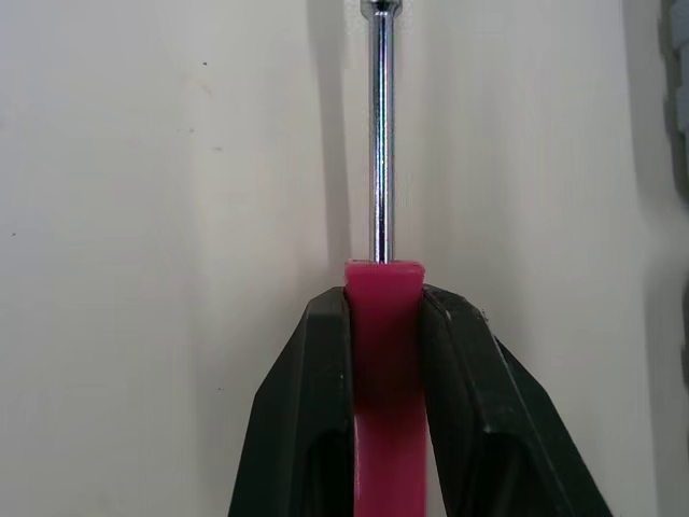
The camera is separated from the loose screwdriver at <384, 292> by 0.087 m.
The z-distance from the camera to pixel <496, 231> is 0.116 m.
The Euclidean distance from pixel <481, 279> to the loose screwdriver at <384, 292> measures 0.040 m.
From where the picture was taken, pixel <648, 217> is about 0.119 m away.
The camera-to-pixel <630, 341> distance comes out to 0.118 m.
